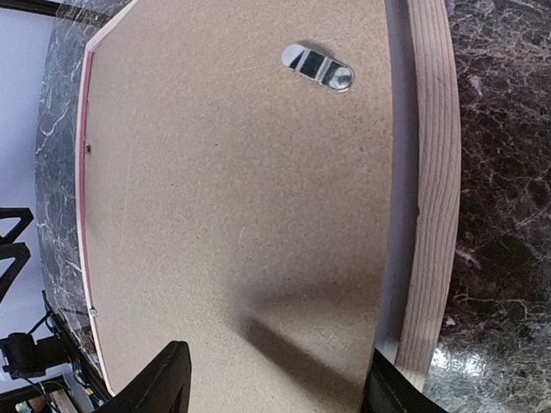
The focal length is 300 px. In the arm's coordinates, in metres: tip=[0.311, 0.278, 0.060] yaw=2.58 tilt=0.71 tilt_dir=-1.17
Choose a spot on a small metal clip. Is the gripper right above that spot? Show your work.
Small metal clip: at (331, 73)
Spot straight below the gripper: (303, 329)
Error right in the image ≈ 0.011 m
Error up in the image ≈ 0.101 m
Image right, in the arm's axes = (cos(yaw), sin(yaw)) = (cos(2.58), sin(2.58)) = (-0.846, 0.533)
Image up, in the arm's axes = (-sin(yaw), cos(yaw)) = (-0.533, -0.846)
Move = error right × image right + error up × image up = 0.011 × (-0.846, 0.533) + 0.101 × (-0.533, -0.846) = (-0.063, -0.080) m
Target = tip + move = (0.311, 0.278) + (-0.063, -0.080) = (0.248, 0.198) m
Distance to move = √((-0.063)² + (-0.080)²) = 0.102 m
Lined up (within 0.02 m)? 0.102 ≥ 0.02, so no
